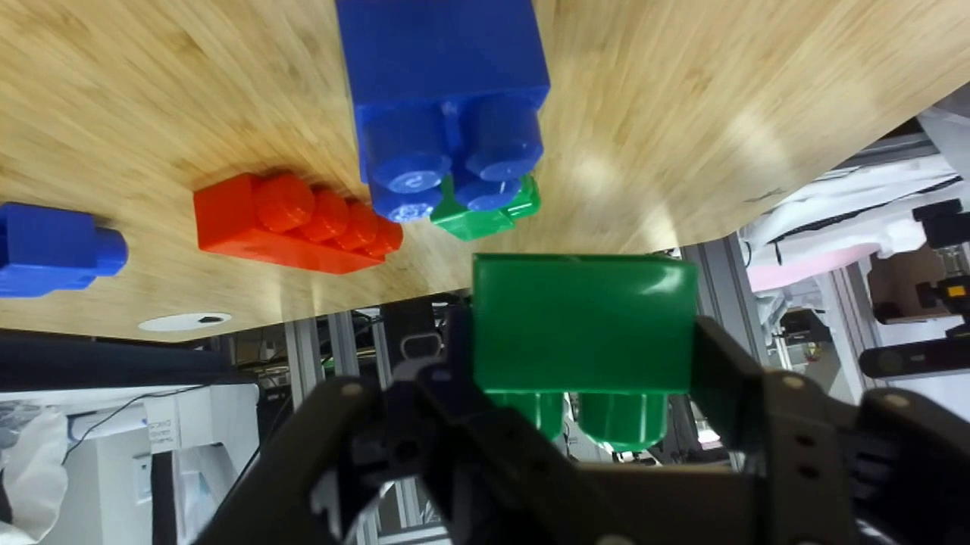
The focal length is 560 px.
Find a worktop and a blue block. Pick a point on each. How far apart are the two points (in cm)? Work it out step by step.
Worktop: pixel (645, 151), depth ~ 35.7 cm
Blue block: pixel (449, 57), depth ~ 17.5 cm
Gap across the image ~ 11.5 cm
Depth gap = 35.7 - 17.5 = 18.2 cm
Straight-line distance = sqrt(gap across the image**2 + depth gap**2) = sqrt(11.5**2 + 18.2**2) = 21.5 cm
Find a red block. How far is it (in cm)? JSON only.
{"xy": [292, 232], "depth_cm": 30.1}
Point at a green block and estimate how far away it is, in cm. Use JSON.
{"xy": [581, 322], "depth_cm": 15.0}
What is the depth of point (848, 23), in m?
0.24
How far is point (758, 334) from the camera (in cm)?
78.0
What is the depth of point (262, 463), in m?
0.09
